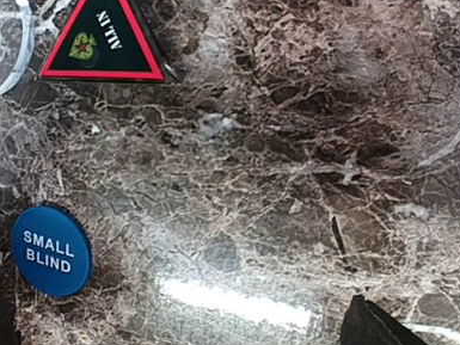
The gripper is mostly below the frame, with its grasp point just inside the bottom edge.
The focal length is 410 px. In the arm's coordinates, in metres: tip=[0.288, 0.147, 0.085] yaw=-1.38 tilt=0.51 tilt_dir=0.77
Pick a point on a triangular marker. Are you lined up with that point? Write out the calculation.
Triangular marker: at (106, 43)
Going straight down, the gripper lands at: (235, 242)
Gap right in the picture ≈ -0.053 m
Gap up in the picture ≈ 0.085 m
Picture right, in the arm's axes = (cos(yaw), sin(yaw)) = (cos(-1.38), sin(-1.38)) = (0.190, -0.982)
Picture up, in the arm's axes = (-sin(yaw), cos(yaw)) = (0.982, 0.190)
Move = gap right · picture right + gap up · picture up = -0.053 · (0.190, -0.982) + 0.085 · (0.982, 0.190) = (0.073, 0.068) m
Target = tip + move = (0.288, 0.147) + (0.073, 0.068) = (0.361, 0.215) m
Length of the move = √(0.073² + 0.068²) = 0.100 m
Lined up (within 0.02 m)? 0.100 ≥ 0.02, so no
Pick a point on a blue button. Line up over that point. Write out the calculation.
Blue button: at (50, 244)
Going straight down, the gripper lands at: (235, 242)
Gap right in the picture ≈ -0.091 m
Gap up in the picture ≈ -0.010 m
Picture right, in the arm's axes = (cos(yaw), sin(yaw)) = (cos(-1.38), sin(-1.38)) = (0.190, -0.982)
Picture up, in the arm's axes = (-sin(yaw), cos(yaw)) = (0.982, 0.190)
Move = gap right · picture right + gap up · picture up = -0.091 · (0.190, -0.982) + (-0.010) · (0.982, 0.190) = (-0.027, 0.087) m
Target = tip + move = (0.288, 0.147) + (-0.027, 0.087) = (0.261, 0.234) m
Length of the move = √((-0.027)² + 0.087²) = 0.091 m
Lined up to begin with (within 0.02 m)? 0.091 ≥ 0.02, so no
